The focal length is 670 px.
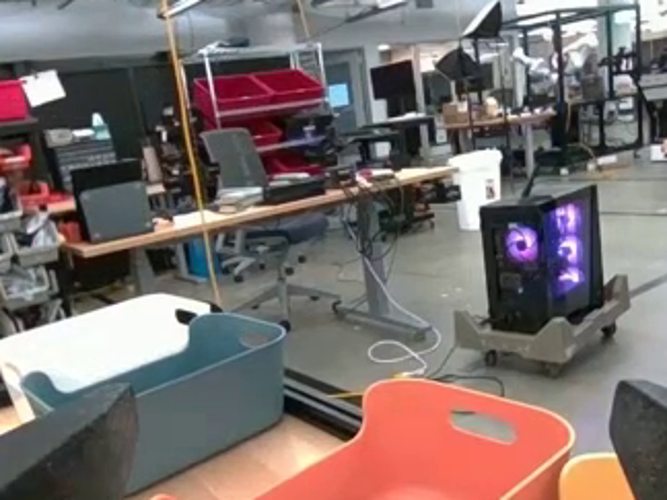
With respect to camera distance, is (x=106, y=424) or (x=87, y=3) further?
(x=87, y=3)

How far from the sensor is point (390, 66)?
4924mm

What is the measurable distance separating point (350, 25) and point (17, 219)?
3723mm

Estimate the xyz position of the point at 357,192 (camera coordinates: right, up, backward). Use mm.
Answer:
(97, 242, -2883)

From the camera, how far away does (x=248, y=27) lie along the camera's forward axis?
5041 millimetres

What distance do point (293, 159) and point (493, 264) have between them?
1.74 meters

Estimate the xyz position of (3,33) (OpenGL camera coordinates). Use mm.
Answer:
(-2235, 1456, -4484)

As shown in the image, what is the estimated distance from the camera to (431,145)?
192.55 inches

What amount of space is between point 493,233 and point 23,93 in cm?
161.8

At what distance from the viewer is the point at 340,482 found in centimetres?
41.6

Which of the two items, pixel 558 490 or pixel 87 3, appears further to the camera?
pixel 87 3

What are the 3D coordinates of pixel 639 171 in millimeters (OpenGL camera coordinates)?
(2235, 565, -5008)

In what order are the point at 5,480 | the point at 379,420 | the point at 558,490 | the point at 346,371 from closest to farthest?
the point at 5,480 → the point at 558,490 → the point at 379,420 → the point at 346,371

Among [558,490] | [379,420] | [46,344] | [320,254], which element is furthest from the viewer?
[320,254]

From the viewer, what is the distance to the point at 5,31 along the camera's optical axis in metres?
4.49

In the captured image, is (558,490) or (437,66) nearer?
(558,490)

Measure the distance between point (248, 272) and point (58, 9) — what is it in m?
2.33

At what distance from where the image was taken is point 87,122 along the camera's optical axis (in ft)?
12.03

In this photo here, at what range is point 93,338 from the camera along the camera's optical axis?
67.5 cm

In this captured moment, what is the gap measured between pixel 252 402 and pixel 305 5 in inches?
193.81

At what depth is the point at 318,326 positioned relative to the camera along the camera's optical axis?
3.27m

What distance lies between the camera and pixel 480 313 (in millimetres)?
3027

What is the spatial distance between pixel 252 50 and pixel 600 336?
304.5 centimetres
